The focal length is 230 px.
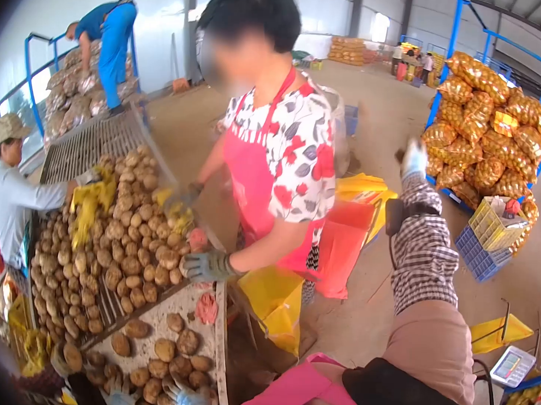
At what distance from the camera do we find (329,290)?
55.41 inches

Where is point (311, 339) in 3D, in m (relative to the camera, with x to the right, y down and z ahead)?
(0.226, 0.861, 1.225)

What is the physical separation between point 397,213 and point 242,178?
1.268 feet

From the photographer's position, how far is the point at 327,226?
3.401 feet

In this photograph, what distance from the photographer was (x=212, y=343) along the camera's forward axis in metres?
0.59

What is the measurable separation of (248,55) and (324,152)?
26.2 centimetres

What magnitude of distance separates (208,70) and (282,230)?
1.348 feet

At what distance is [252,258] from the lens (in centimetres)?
62.6

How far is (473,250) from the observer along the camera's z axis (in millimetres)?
1524

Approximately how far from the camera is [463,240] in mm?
1653

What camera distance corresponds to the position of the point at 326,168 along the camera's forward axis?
480 mm

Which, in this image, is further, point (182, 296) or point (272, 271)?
point (272, 271)

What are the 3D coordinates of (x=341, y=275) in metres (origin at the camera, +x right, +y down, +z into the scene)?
(0.415, 0.441, 1.277)

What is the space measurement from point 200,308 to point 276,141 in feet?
1.66

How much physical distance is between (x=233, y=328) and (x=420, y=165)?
4.346 feet

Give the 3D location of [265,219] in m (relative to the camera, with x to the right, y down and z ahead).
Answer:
(-0.015, 0.047, 0.626)

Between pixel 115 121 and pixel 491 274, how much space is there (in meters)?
3.65

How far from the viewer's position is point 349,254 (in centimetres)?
115.0

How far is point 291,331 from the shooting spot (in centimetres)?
101.4
